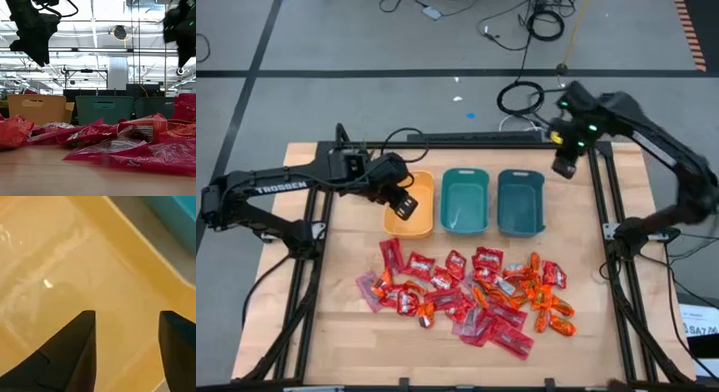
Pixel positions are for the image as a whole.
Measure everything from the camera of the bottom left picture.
3D dist the point at (28, 220) to the point at (16, 294):
6.3 cm
the point at (77, 322) depth from viewpoint:
9.7 cm
the point at (36, 198) depth:
26.7 cm
camera range to the point at (28, 220):
26.7 cm
foreground pick, the point at (134, 277) vs the point at (176, 278):
The point at (176, 278)
the point at (176, 278) to the point at (186, 302) dist:
2.4 cm
the point at (186, 302) camera distance:
24.6 cm
